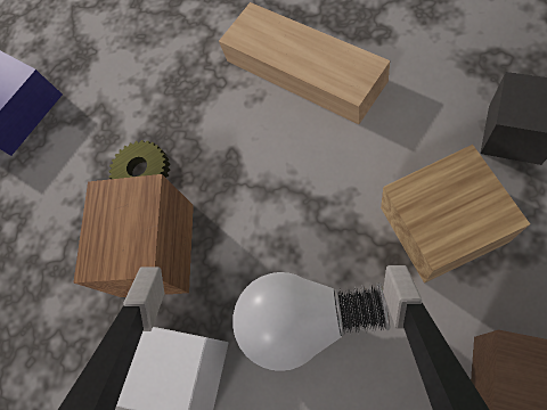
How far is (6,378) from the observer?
28.4 centimetres

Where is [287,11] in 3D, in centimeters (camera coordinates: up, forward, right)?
(15.5, 34.9, 1.2)

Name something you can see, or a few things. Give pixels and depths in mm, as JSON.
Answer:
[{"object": "gear", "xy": [139, 156], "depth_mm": 315}, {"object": "cube", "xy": [540, 374], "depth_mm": 188}, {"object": "bulb", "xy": [300, 318], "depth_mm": 215}, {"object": "block", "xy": [173, 371], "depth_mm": 225}]

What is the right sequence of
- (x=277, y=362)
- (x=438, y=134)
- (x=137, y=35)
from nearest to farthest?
(x=277, y=362), (x=438, y=134), (x=137, y=35)

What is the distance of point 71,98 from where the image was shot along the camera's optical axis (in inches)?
14.10

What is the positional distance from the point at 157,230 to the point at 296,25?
17.8 cm

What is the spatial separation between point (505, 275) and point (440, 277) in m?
0.036

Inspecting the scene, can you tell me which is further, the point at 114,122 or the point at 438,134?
the point at 114,122

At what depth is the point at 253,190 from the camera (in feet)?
0.978

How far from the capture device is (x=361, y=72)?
0.947 ft

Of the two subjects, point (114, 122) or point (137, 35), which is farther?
point (137, 35)

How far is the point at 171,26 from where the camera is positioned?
0.366 m

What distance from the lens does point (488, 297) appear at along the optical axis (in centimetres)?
24.6

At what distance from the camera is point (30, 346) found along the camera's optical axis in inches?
11.37

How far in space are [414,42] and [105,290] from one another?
0.890 feet

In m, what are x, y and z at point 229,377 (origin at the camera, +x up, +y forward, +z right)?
(-0.102, 0.258, -0.026)

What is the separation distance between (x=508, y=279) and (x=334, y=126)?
14.7 cm

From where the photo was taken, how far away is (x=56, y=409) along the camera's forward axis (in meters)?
0.271
